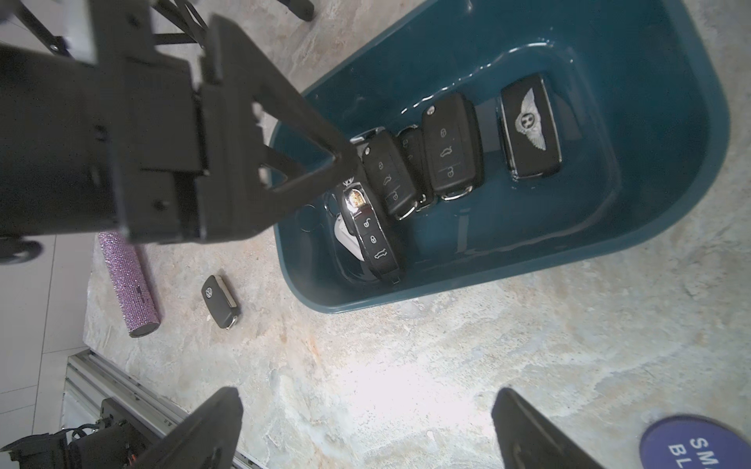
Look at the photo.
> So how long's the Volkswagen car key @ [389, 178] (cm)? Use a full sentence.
At its longest, the Volkswagen car key @ [389, 178] measures roughly 6.9 cm.
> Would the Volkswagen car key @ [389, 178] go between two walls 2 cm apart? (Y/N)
N
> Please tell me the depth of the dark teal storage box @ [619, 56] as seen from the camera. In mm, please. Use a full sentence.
Relative to the camera, the dark teal storage box @ [619, 56] sits at a depth of 148 mm.
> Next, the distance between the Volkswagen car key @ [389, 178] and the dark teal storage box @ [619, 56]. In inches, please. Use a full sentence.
The distance from the Volkswagen car key @ [389, 178] to the dark teal storage box @ [619, 56] is 5.8 in.
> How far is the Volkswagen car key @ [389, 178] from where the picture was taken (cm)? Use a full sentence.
The Volkswagen car key @ [389, 178] has a depth from the camera of 20.7 cm.
